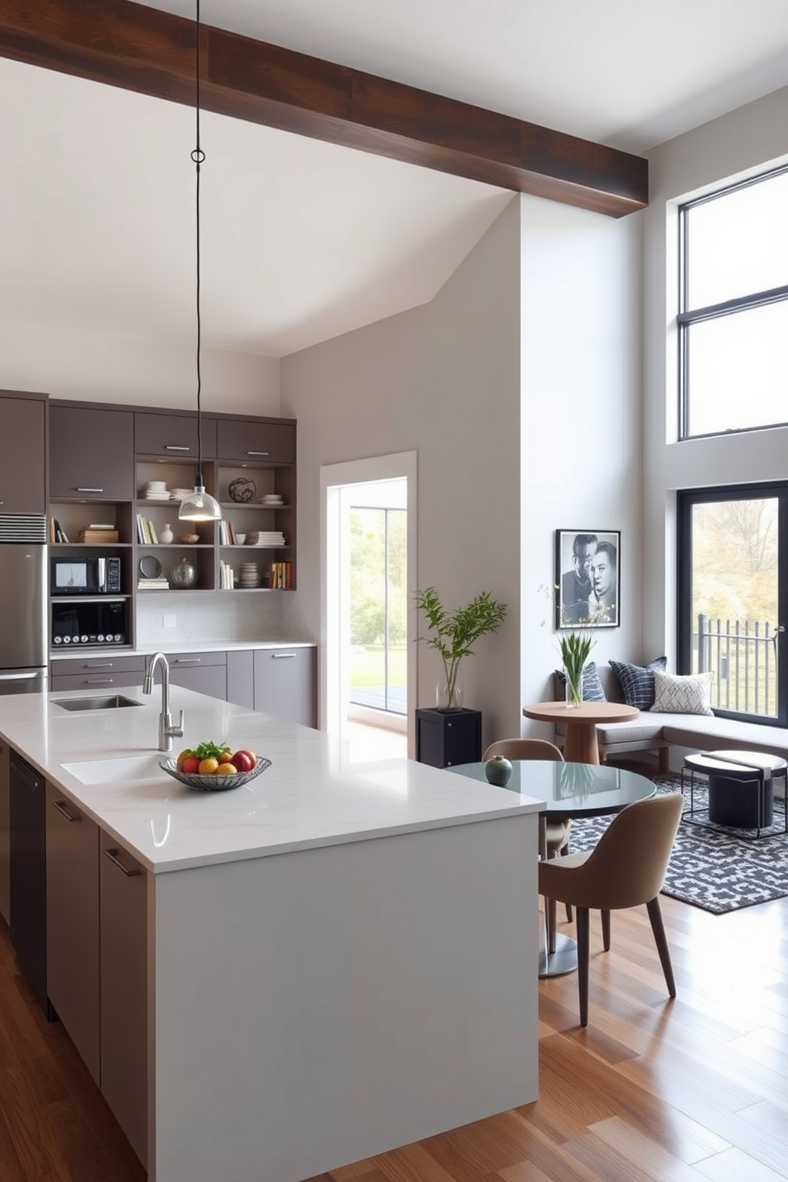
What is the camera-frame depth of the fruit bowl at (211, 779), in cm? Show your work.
Opposite edges: (160, 768), (271, 765)
Real size across the view ≈ 30.0 cm
Size in pixels = √((271 − 160)² + (768 − 765)²) = 111 px
Focal length ≈ 970 px
Distance = focal length × real size ÷ size in pixels = 970 × 30.0 ÷ 111 = 262.2 cm
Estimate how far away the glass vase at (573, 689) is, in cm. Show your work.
Opposite edges: (574, 671), (573, 707)
Real size across the view ≈ 21.8 cm
Size in pixels = √((574 − 573)² + (707 − 671)²) = 36 px
Distance = focal length × real size ÷ size in pixels = 970 × 21.8 ÷ 36 = 587.4 cm
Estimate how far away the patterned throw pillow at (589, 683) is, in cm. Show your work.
Opposite edges: (553, 687), (603, 687)
Real size across the view ≈ 32.7 cm
Size in pixels = 603 − 553 = 50 px
Distance = focal length × real size ÷ size in pixels = 970 × 32.7 ÷ 50 = 634.4 cm
